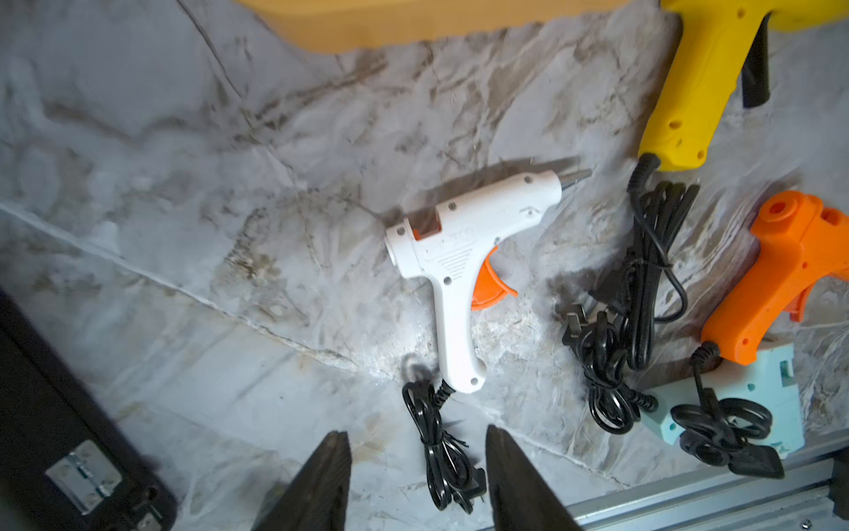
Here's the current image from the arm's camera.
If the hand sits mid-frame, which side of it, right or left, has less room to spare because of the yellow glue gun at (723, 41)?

right

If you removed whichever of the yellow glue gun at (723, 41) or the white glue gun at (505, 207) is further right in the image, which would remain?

the white glue gun

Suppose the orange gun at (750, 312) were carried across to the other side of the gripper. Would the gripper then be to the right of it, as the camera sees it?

yes

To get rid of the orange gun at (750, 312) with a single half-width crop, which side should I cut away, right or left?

right

